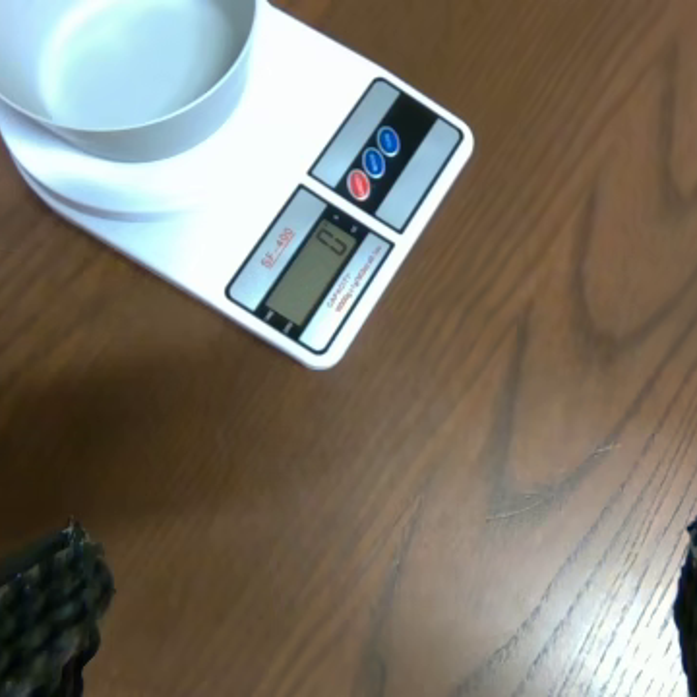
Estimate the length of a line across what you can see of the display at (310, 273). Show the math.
Actual span ≈ 5.1 cm
Edge pixels: (283, 314), (340, 229)
Span in pixels = sqrt((340 - 283)^2 + (314 - 229)^2) = 102 px
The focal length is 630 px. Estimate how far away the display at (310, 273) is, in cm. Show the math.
Depth = focal length * actual span / span in pixels = 630 * 5.1 / 102 = 31.5 cm
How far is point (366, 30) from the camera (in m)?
0.358
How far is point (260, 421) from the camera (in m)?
0.301
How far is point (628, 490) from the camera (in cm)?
30.6
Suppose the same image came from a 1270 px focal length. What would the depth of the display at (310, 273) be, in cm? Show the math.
Depth = focal length * actual span / span in pixels = 1270 * 5.1 / 102 = 63.5 cm
